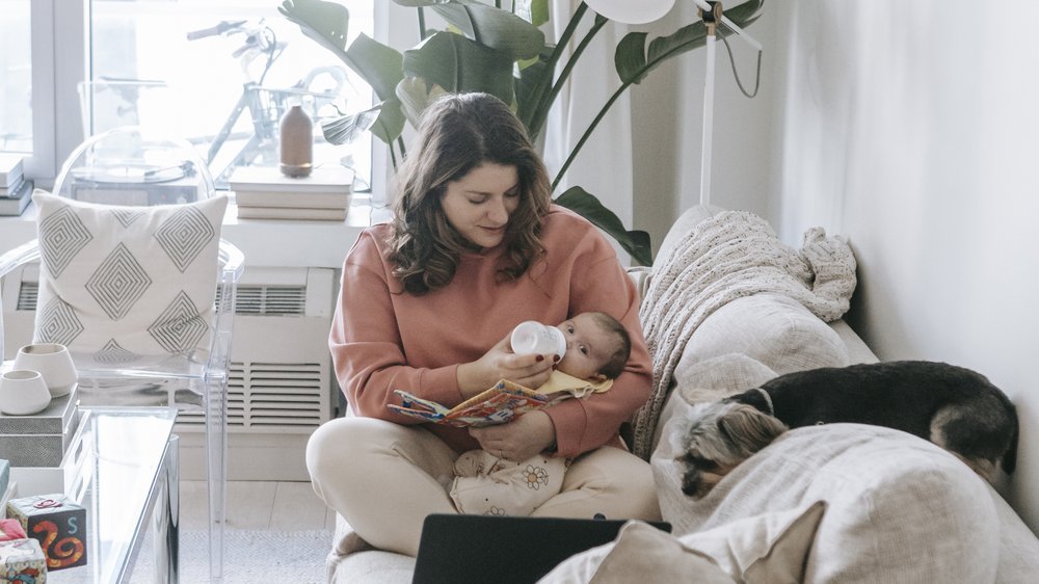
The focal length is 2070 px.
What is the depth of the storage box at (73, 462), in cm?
321.0
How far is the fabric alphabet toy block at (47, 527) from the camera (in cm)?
298.3
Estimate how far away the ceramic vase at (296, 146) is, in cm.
451.6
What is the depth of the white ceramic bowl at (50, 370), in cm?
322.5
